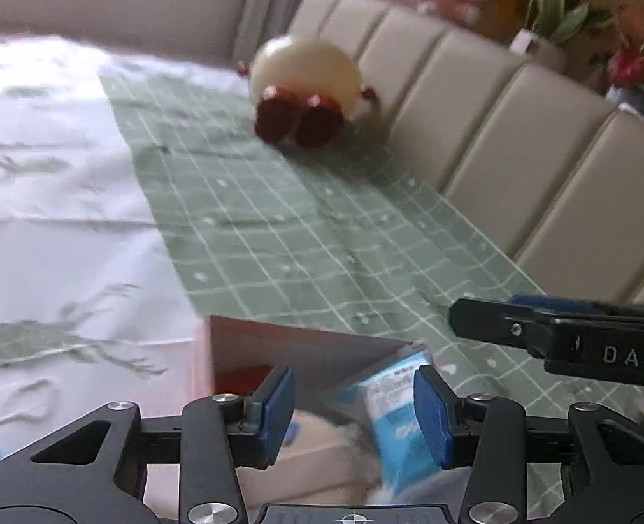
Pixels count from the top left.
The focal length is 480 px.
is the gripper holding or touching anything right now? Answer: It doesn't look like it's holding anything; the jaws are open with nothing clamped between them.
Tell me if the open cardboard box @ 286,344 is nearer to the camera than 20 cm. Answer: no
Determine whether pixel 252,313 or the padded headboard @ 510,127 is closer to the camera. Answer: pixel 252,313
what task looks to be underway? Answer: Probably picking something out of the open box or putting something into it, but one frame doesn't show which.
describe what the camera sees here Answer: A black gripper with blue pads is over an open box of items on a bed with green and white bedding, with a round cream plush toy with dark red feet near the padded headboard.
Report the depth value at pixel 128,377. (Unit: cm) Answer: 33.1
